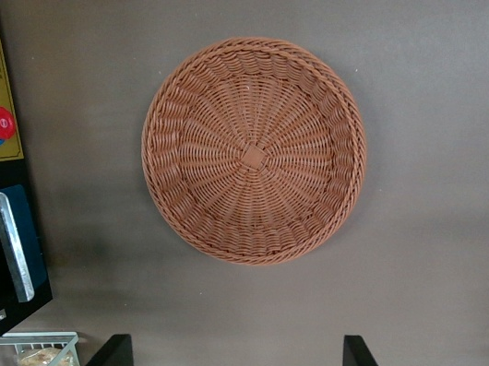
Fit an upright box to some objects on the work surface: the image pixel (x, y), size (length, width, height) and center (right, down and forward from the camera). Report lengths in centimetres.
1. brown wicker basket: [254, 149]; [28.1, 28.0, 5.8]; [1.3, -3.3, 49.4] cm

